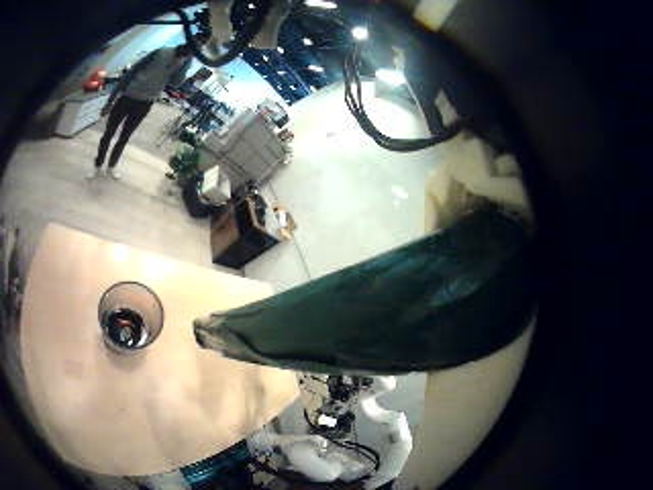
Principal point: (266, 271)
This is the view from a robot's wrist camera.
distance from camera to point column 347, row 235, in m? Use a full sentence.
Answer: Point column 347, row 235 appears at a camera distance of 1.25 meters.
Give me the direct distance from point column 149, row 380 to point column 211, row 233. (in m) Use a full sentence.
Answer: The real-world distance between point column 149, row 380 and point column 211, row 233 is approximately 1.85 meters.
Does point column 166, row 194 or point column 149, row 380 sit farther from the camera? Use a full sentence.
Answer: Given point column 166, row 194 and point column 149, row 380, the farther one from the lens is point column 166, row 194.
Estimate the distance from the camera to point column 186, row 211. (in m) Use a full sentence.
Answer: The distance between the lens and point column 186, row 211 is 1.75 meters.
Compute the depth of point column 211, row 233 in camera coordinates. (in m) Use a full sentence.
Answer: The estimated depth of point column 211, row 233 from the camera is 1.92 meters.
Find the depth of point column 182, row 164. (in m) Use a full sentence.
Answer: The distance between the lens and point column 182, row 164 is 1.36 meters.
